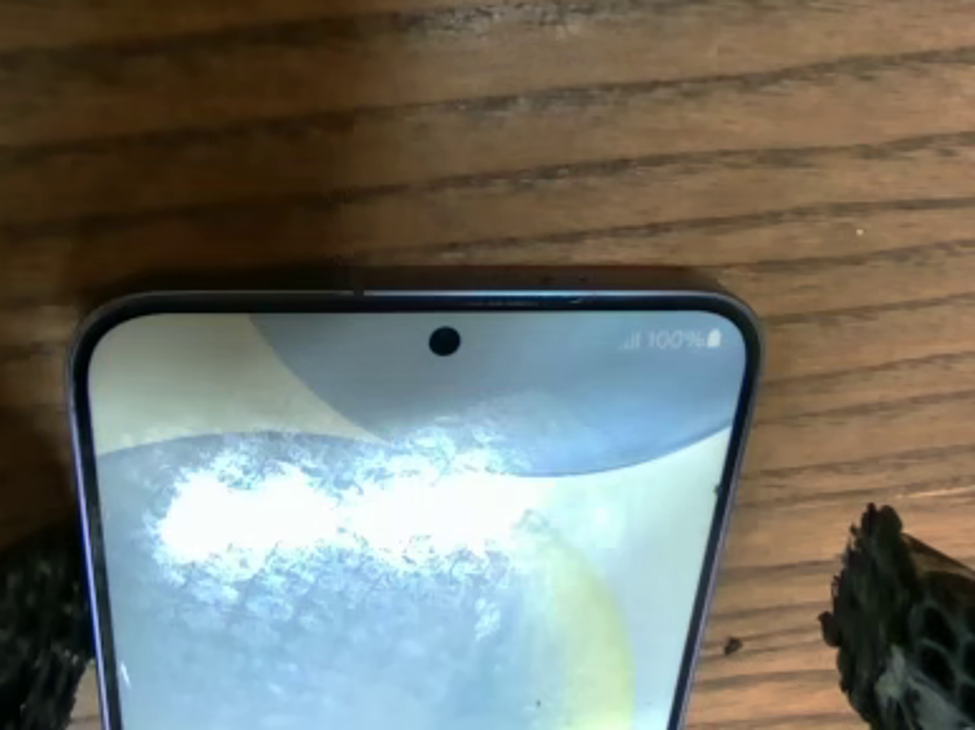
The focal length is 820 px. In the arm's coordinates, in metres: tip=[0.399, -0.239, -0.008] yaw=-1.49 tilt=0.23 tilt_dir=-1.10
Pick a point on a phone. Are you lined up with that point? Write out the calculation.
Phone: at (405, 473)
Where the gripper would land: (468, 566)
Gap right in the picture ~ -0.007 m
Gap up in the picture ~ 0.014 m
Picture right, in the arm's axes = (cos(yaw), sin(yaw)) = (cos(-1.49), sin(-1.49)) = (0.081, -0.997)
Picture up, in the arm's axes = (-sin(yaw), cos(yaw)) = (0.997, 0.081)
Move = gap right * picture right + gap up * picture up = -0.007 * (0.081, -0.997) + 0.014 * (0.997, 0.081) = (0.013, 0.008) m
Goal = tip + move = (0.399, -0.239) + (0.013, 0.008) = (0.412, -0.231) m
Distance to move = sqrt(0.013**2 + 0.008**2) = 0.015 m
Lined up (within 0.02 m)? 0.015 < 0.02, so yes
